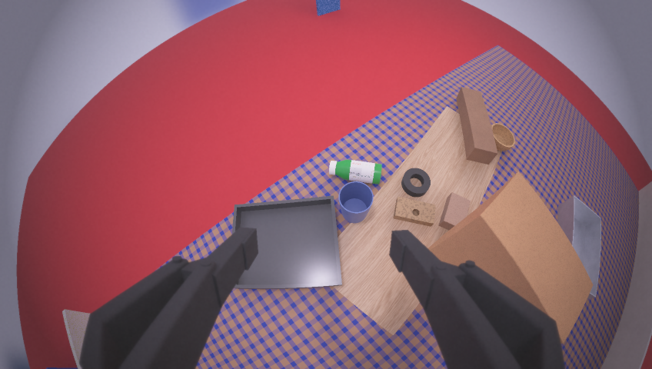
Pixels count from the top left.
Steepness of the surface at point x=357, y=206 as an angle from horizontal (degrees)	0
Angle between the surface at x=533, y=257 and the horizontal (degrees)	0
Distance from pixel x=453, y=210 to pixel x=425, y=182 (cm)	9
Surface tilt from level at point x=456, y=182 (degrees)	0
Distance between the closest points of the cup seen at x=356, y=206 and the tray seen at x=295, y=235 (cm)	1
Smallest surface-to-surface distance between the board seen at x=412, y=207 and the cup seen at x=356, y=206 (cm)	5
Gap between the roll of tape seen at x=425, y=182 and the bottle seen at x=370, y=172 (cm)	5
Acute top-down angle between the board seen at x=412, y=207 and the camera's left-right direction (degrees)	16
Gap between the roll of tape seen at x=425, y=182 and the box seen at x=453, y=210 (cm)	5
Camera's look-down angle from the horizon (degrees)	62
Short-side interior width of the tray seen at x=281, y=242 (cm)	16
